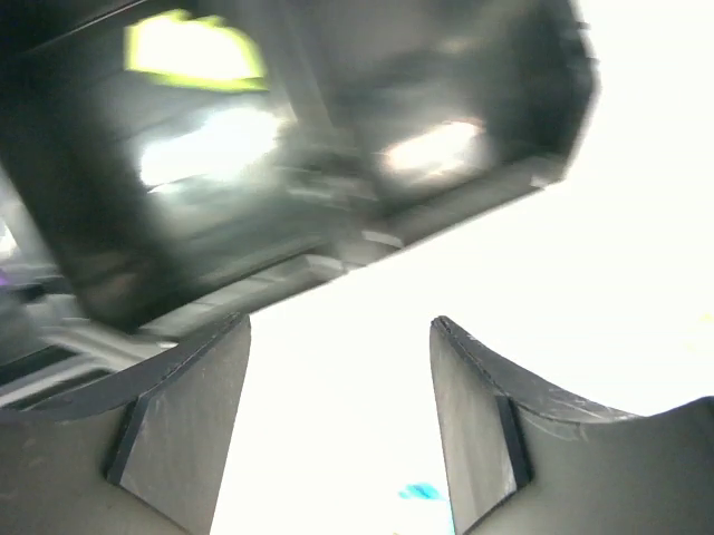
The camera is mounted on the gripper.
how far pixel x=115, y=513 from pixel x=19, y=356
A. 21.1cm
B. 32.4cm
A
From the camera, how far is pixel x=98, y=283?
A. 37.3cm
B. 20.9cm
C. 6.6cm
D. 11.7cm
B
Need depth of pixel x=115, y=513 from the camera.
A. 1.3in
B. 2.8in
B
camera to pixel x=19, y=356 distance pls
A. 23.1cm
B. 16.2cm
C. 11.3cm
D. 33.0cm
A
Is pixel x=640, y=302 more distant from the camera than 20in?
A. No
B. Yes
A
